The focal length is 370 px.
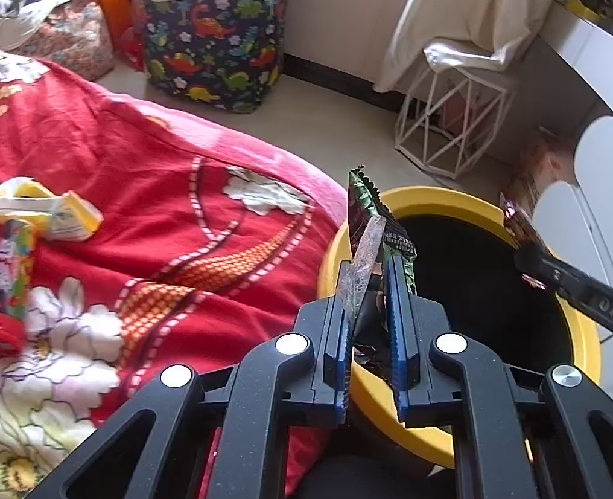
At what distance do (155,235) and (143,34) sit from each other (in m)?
1.121

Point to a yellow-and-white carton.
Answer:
(46, 211)

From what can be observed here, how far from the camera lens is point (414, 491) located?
21.0cm

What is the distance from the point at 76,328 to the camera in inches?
8.24

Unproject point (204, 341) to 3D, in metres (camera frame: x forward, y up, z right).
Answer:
(0.233, -0.061, -0.067)

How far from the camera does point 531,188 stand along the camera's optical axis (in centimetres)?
100.9

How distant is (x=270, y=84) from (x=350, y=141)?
0.361m

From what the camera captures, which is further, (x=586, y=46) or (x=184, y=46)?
(x=184, y=46)

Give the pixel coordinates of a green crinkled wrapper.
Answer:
[367, 211]

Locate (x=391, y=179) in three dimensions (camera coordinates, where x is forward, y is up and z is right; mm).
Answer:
(1199, 231, 281)

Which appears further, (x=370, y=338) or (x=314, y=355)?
(x=370, y=338)

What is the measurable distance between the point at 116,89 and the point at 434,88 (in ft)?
3.790

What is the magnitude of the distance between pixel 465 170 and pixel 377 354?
4.478 feet

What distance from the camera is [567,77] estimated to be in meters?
1.049

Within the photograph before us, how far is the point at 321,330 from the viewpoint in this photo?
0.093 meters

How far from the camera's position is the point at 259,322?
252 mm

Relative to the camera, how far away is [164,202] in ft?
0.968

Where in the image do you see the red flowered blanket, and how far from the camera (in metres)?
[138,176], 0.295 metres

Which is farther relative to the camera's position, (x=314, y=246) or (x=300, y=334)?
(x=314, y=246)

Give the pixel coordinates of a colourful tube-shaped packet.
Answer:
(8, 272)

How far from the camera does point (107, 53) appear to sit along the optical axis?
117.3 cm
